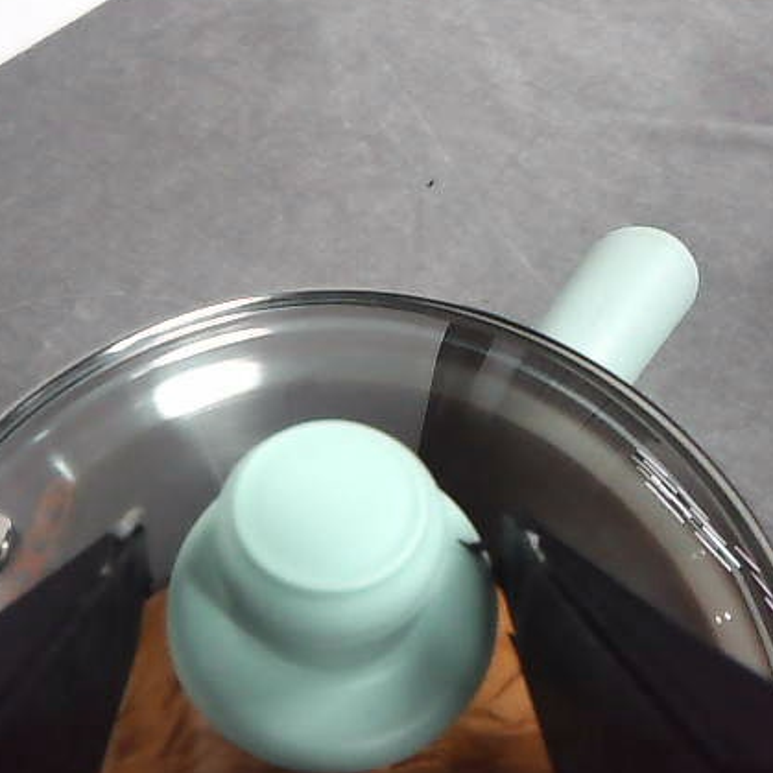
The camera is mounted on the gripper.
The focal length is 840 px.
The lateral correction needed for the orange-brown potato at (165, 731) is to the left.
